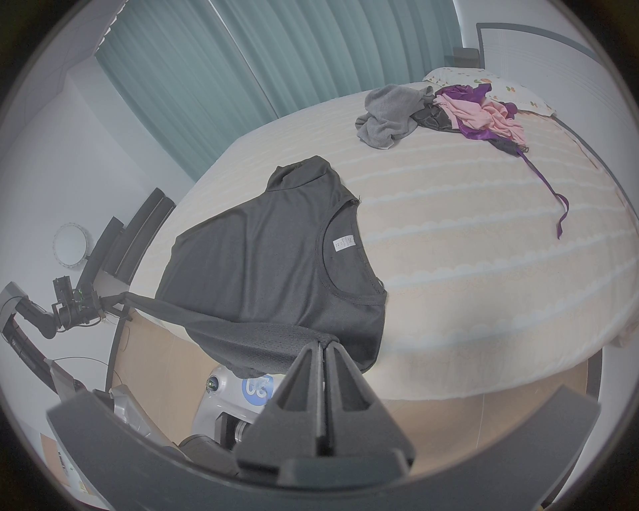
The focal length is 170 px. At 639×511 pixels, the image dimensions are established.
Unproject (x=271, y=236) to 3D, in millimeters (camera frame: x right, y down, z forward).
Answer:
(-93, -36, 325)

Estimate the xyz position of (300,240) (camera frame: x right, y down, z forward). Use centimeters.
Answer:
(-3.1, -2.5, 29.3)

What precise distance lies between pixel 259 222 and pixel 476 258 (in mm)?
393

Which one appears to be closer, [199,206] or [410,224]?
[410,224]

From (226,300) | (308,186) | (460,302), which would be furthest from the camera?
(308,186)

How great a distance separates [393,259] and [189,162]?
9.182ft

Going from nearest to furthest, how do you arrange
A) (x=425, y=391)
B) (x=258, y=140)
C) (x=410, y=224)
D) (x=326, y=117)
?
(x=425, y=391), (x=410, y=224), (x=326, y=117), (x=258, y=140)

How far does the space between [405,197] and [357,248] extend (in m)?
0.130

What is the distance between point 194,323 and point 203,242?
279 mm

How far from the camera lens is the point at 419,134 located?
36.2 centimetres

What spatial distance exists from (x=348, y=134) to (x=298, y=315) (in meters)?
0.544

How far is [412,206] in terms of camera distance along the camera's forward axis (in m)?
0.254

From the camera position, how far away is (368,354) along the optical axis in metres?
0.169

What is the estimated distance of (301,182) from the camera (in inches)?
15.06

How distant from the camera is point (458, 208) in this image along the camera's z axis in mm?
220

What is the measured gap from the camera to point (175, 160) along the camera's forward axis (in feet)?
5.947

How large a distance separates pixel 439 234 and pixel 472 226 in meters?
0.054

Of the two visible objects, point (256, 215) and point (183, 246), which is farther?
point (183, 246)

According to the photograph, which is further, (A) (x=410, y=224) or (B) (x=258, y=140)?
(B) (x=258, y=140)

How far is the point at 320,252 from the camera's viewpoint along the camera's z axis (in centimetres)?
26.3

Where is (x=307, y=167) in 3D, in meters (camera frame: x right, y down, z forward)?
(-0.028, -0.213, 0.391)

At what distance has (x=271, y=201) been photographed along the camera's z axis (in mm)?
390

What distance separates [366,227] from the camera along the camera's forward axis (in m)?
0.265
